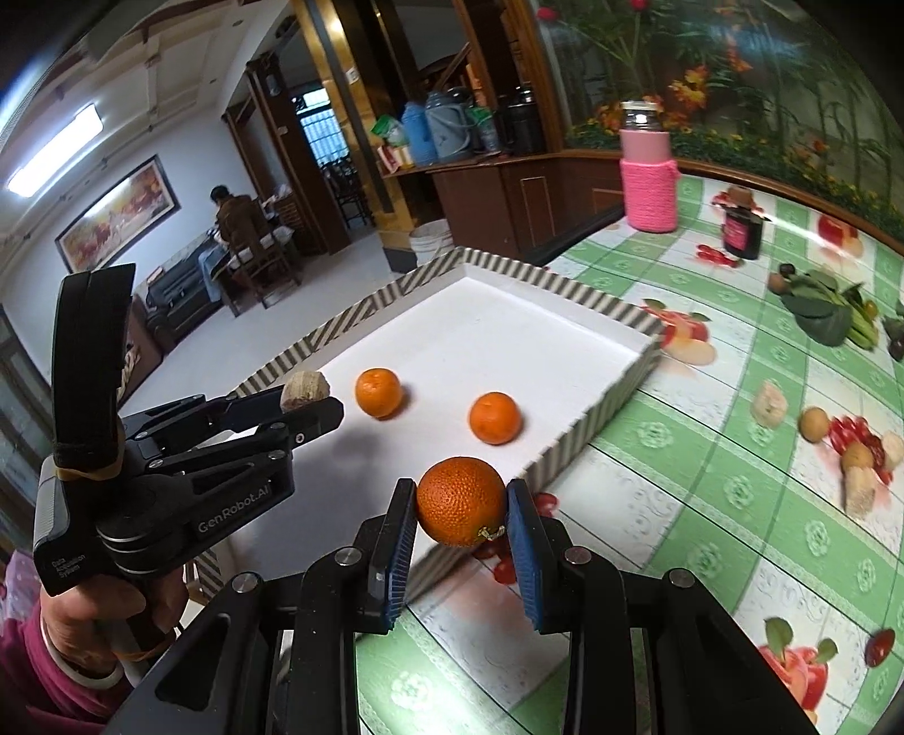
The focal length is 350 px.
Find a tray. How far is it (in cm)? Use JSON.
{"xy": [475, 323], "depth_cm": 30.0}
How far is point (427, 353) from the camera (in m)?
0.286
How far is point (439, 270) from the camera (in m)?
0.335
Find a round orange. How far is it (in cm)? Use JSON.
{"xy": [378, 389], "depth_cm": 23.0}
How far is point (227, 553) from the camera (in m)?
0.187
